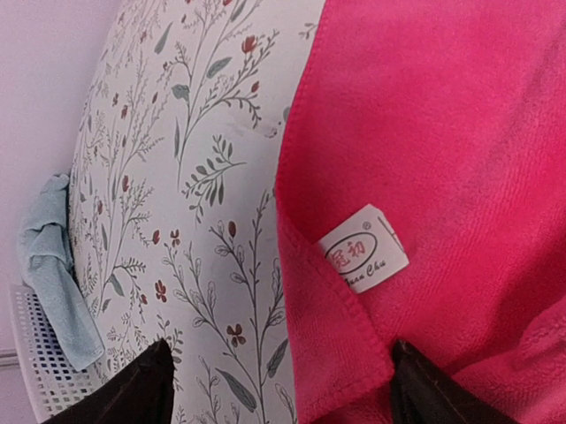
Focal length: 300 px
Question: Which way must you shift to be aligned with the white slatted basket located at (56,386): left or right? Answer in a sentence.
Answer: To grasp the white slatted basket, the jaws have to slide left.

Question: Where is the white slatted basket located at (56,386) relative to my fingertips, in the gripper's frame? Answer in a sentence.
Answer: The TCP reaches the white slatted basket located at (56,386) after a tool-frame translation of 0.265 m to the left, 0.208 m down and 0.066 m forward.

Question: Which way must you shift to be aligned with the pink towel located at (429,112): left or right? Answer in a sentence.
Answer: To grasp the pink towel located at (429,112), the jaws have to slide right.

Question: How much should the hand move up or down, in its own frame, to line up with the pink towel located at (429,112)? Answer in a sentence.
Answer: In the end effector's frame, the vertical correction needed to align with the pink towel located at (429,112) is 0.077 m up.

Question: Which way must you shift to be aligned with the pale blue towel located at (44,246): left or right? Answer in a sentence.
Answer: To grasp the pale blue towel located at (44,246), the jaws have to slide left.

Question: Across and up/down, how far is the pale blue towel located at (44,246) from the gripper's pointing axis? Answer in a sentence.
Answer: Aligning the claw with the pale blue towel located at (44,246) in the gripper's own frame takes 0.315 m to the left and 0.096 m down.

